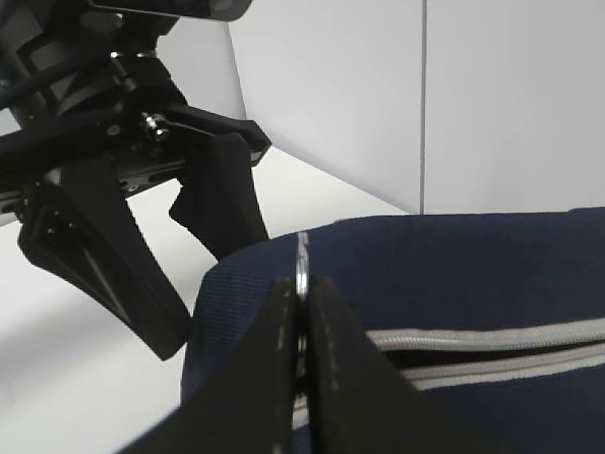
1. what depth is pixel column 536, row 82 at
Maybe 39.0 cm.
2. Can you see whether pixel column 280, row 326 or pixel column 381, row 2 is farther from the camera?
Probably pixel column 381, row 2.
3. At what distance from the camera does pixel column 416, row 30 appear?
Around 46.3 cm.
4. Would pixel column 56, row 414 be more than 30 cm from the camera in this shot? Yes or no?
Yes.
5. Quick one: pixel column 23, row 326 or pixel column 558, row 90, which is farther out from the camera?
Pixel column 23, row 326 is the farther one.
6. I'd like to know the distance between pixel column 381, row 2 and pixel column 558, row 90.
Roughly 19.6 cm.
